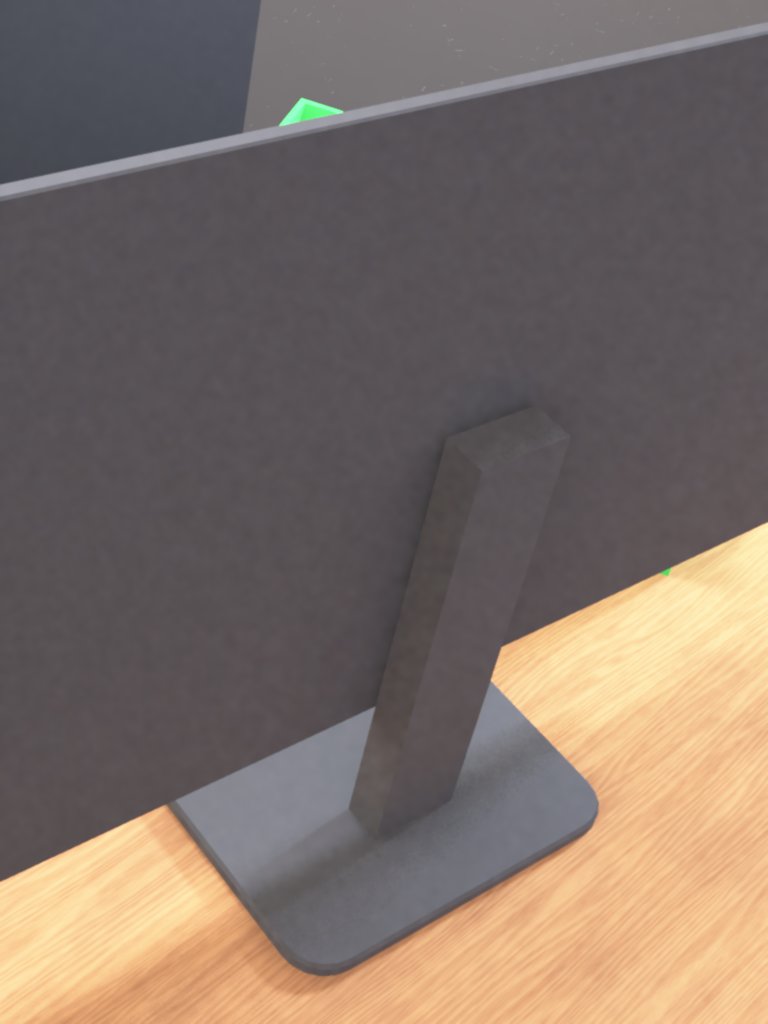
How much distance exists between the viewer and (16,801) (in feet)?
2.336

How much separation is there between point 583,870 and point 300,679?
9.20 inches

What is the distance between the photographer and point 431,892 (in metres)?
0.885

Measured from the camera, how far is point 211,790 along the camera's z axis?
909 millimetres

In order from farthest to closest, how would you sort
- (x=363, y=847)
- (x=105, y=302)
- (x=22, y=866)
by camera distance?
(x=363, y=847)
(x=22, y=866)
(x=105, y=302)

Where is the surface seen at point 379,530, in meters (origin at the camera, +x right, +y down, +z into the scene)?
(-0.002, 0.009, 0.757)

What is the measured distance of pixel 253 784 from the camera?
0.918 m

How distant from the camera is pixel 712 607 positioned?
3.644 feet

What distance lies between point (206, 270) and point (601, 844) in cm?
49.4

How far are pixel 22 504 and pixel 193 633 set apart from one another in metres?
0.141

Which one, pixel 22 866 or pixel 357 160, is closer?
pixel 357 160

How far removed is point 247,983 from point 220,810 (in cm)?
10.2

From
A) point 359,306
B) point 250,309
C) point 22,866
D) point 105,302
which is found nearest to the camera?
point 105,302

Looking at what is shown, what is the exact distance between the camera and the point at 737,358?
2.858ft

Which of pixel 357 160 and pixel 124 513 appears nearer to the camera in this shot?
pixel 357 160

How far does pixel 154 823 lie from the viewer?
2.947 feet

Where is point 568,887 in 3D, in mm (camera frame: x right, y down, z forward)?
(103, 209, 916)

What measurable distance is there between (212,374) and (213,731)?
22.5 cm

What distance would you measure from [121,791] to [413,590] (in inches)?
6.60

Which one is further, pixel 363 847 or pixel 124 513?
pixel 363 847

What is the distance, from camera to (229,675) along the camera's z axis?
0.755 metres

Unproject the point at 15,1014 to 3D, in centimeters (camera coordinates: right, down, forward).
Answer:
(-17.9, 24.4, 80.0)

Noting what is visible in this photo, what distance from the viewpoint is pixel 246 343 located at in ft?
2.021
